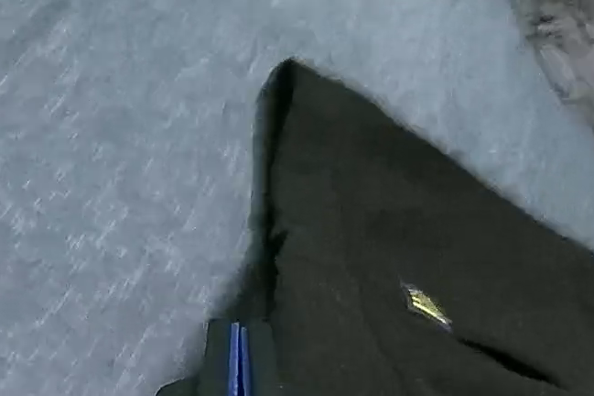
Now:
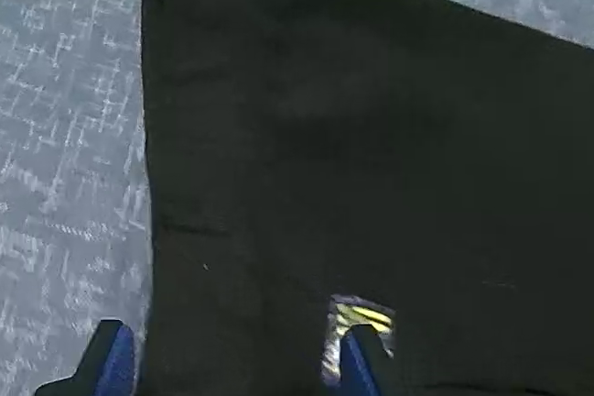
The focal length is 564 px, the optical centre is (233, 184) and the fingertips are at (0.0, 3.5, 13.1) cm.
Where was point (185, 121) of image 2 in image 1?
[292, 201]
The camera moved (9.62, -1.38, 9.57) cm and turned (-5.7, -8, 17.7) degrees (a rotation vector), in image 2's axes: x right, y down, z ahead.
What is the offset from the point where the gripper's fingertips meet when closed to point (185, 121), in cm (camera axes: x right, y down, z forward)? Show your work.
Match in image 1: (292, 201)
Lens distortion: small
Without the rotation = (292, 201) rotated by (5.7, 8, -17.7) degrees = (366, 114)
Disparity in x = 366 - 185 = 181 px
Pixels from centre = 366 - 233 = 133 px
Depth = (focal length * move right - pixels from centre * move ahead) / disparity = (564 * 9.62 - 133 * 9.57) / 181 = (5425.68 - 1272.81) / 181 = 4152.87 / 181 = 22.9 cm
Right of the camera = (x - centre x) * depth / focal length = (185 - 233) * 22.9 / 564 = -1.9 cm
Down from the camera = (y - centre y) * depth / focal length = (121 - 184) * 22.9 / 564 = -2.6 cm
From the fingertips = (right, down, depth) - fingertips = (-1.9, -2.6, 22.9) - (0.0, 3.5, 13.1) = (-1.9, -6.1, 9.8) cm
Between the fingers? no
